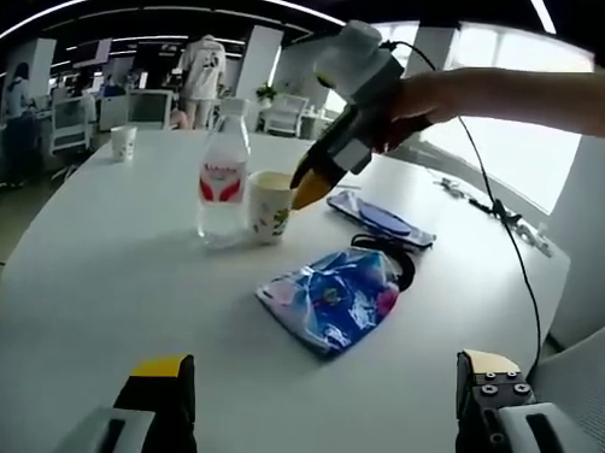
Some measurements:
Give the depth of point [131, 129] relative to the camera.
Around 48.5 cm.
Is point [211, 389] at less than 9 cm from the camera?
No.
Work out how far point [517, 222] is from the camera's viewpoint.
Around 87.0 cm.
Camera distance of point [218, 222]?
Around 28.7 cm.
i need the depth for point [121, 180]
Around 41.2 cm.
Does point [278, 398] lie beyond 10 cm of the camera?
Yes.
